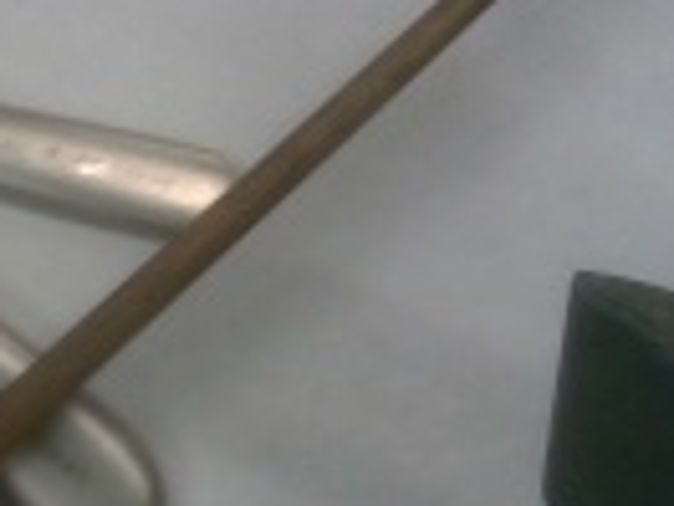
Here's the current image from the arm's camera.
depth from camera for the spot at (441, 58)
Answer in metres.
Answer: 0.17 m or so.
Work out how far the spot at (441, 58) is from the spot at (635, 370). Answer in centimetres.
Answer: My estimate is 8 cm.
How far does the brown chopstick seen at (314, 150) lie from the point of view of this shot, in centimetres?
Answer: 16 cm, roughly.
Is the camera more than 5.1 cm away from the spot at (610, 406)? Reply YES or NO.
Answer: YES.
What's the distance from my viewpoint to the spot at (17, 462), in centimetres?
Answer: 14 cm from the camera.
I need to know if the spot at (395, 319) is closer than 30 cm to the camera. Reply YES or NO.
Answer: YES.
